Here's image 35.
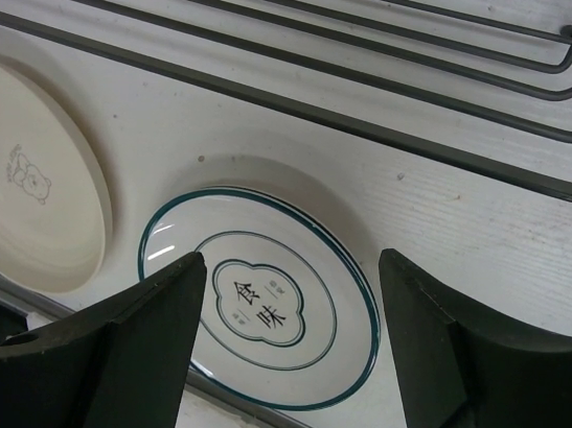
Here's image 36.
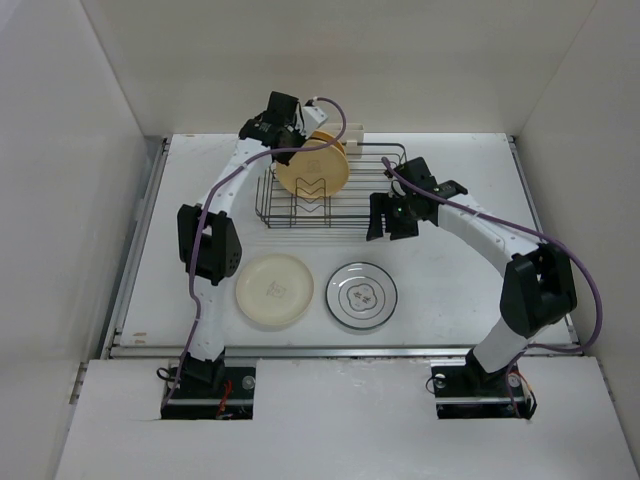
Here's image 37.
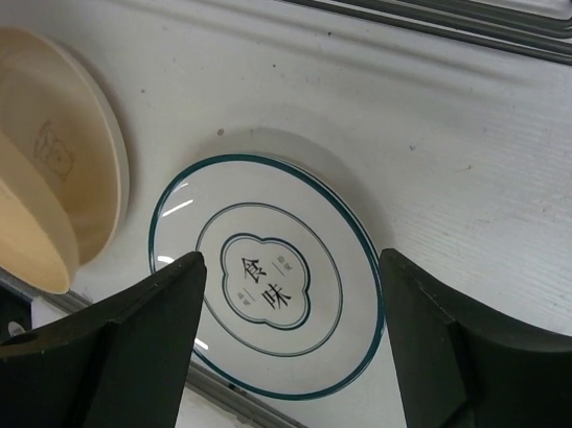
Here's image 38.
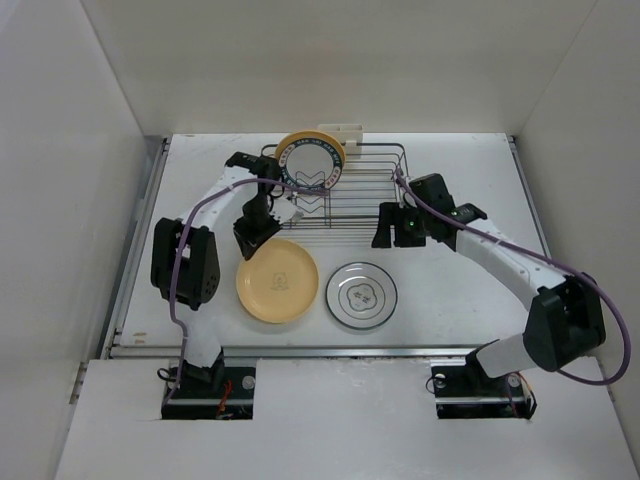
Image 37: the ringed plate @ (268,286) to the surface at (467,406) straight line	22.9 cm
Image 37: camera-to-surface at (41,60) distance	33.5 cm
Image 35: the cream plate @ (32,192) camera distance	35.1 cm
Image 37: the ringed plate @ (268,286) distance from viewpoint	29.2 cm
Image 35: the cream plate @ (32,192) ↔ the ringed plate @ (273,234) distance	22.4 cm
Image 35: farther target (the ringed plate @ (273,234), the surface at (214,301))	the surface at (214,301)
